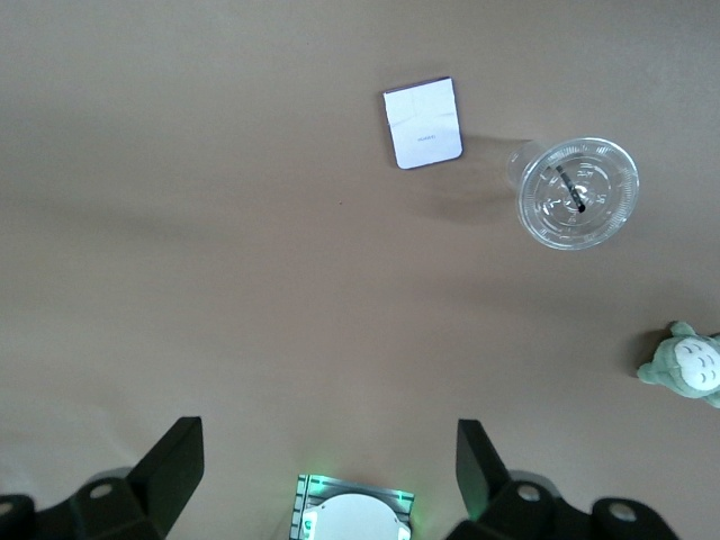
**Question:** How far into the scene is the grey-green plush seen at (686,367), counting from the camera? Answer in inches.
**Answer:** 20.4

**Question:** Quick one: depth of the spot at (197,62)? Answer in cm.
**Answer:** 48.4

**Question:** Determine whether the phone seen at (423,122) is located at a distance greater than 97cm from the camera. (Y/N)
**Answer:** N.

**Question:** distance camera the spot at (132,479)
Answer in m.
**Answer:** 0.114

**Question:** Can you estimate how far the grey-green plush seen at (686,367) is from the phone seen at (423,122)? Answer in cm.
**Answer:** 42.9

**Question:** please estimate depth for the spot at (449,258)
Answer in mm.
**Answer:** 555

